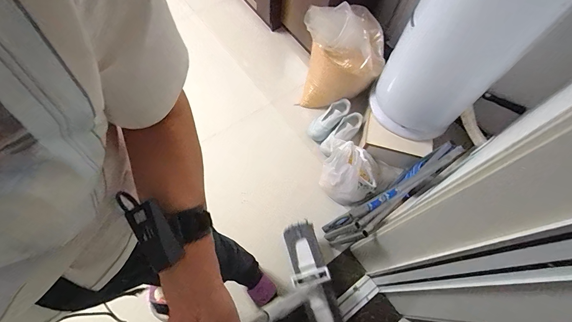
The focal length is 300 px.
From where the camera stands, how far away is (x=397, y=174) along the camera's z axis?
55.93 inches

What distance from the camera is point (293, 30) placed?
167.9 cm

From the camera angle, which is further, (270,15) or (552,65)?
(270,15)

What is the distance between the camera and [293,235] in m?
1.194

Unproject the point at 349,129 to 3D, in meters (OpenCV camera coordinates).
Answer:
(0.308, -0.153, 1.460)

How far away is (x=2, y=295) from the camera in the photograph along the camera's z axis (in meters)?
0.243

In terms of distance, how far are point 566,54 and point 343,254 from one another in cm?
108.3

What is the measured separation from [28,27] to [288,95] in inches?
59.15

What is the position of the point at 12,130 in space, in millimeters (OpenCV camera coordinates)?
(-144, -16, 159)

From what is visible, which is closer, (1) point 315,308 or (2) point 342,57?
(1) point 315,308

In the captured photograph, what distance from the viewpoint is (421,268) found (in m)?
0.858

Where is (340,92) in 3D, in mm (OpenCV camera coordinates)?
(260, -329, 1436)

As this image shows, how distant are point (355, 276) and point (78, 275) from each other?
44.12 inches

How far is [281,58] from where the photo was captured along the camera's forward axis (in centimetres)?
187.0

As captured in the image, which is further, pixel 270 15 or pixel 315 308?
pixel 270 15

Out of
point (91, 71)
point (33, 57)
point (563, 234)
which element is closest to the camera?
point (33, 57)

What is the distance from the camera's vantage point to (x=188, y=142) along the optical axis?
0.360 m

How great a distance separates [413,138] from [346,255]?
60.0 centimetres

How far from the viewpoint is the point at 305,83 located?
4.992 ft

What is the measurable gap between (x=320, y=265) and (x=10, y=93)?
1087mm

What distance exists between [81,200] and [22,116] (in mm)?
99

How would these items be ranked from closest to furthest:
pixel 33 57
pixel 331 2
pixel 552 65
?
1. pixel 33 57
2. pixel 552 65
3. pixel 331 2

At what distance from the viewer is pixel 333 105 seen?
1.483 meters
